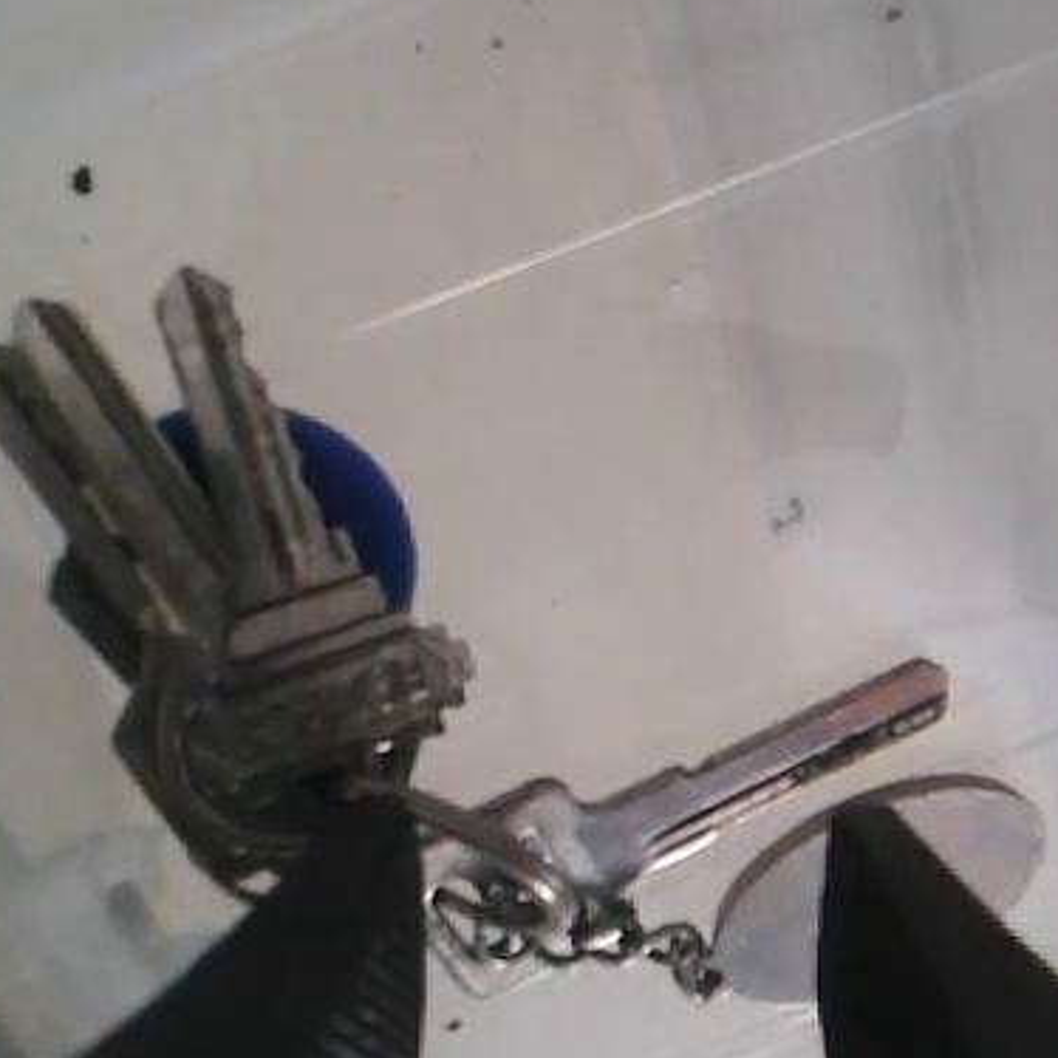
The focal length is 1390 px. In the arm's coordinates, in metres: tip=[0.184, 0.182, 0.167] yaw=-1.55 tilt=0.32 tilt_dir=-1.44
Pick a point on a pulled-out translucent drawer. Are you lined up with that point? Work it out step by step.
Pulled-out translucent drawer: at (1011, 304)
Spot straight below the gripper: (359, 431)
Gap right in the image ≈ 0.141 m
Gap up in the image ≈ 0.020 m
Image right, in the arm's axes = (cos(yaw), sin(yaw)) = (cos(-1.55), sin(-1.55)) = (0.021, -1.000)
Image up, in the arm's axes = (-sin(yaw), cos(yaw)) = (1.000, 0.021)
Move = gap right × image right + gap up × image up = 0.141 × (0.021, -1.000) + 0.020 × (1.000, 0.021) = (0.023, -0.141) m
New position = tip + move = (0.184, 0.182) + (0.023, -0.141) = (0.207, 0.041) m
Length of the move = √(0.023² + (-0.141)²) = 0.143 m
Lined up (within 0.02 m)? 0.143 ≥ 0.02, so no
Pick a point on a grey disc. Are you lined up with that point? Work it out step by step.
Grey disc: at (983, 844)
Spot straight below the gripper: (359, 431)
Gap right in the image ≈ 0.149 m
Gap up in the image ≈ -0.114 m
Image right, in the arm's axes = (cos(yaw), sin(yaw)) = (cos(-1.55), sin(-1.55)) = (0.021, -1.000)
Image up, in the arm's axes = (-sin(yaw), cos(yaw)) = (1.000, 0.021)
Move = gap right × image right + gap up × image up = 0.149 × (0.021, -1.000) + (-0.114) × (1.000, 0.021) = (-0.111, -0.151) m
New position = tip + move = (0.184, 0.182) + (-0.111, -0.151) = (0.073, 0.031) m
Length of the move = √((-0.111)² + (-0.151)²) = 0.187 m
Lined up (within 0.02 m)? 0.187 ≥ 0.02, so no
